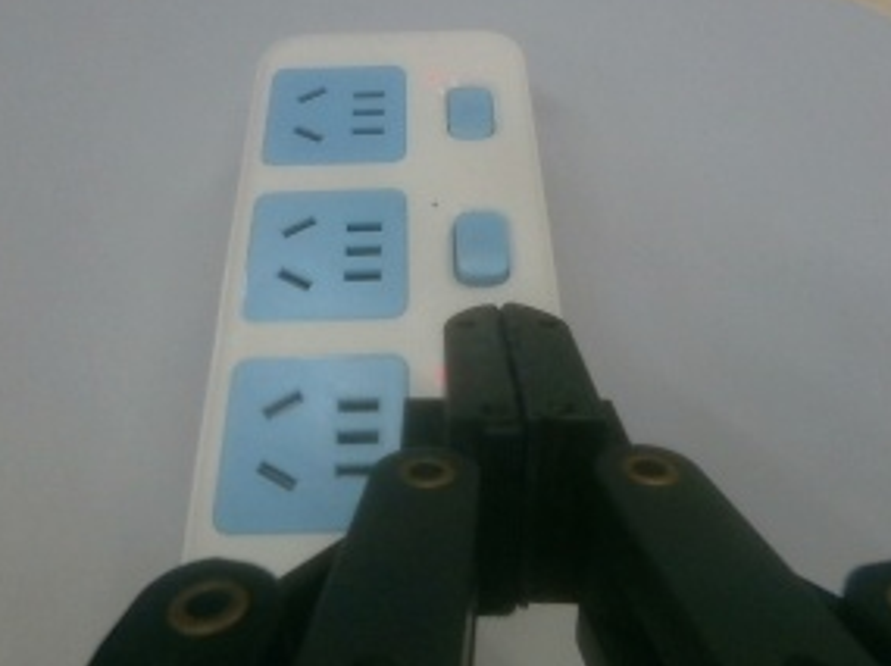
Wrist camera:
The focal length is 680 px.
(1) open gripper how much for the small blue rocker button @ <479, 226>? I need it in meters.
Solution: I'd say 0.011 meters.
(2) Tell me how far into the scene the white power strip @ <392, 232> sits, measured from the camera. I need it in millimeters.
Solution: It's about 150 millimeters away.
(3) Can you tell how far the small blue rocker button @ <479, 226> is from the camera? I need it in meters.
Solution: It's 0.150 meters away.
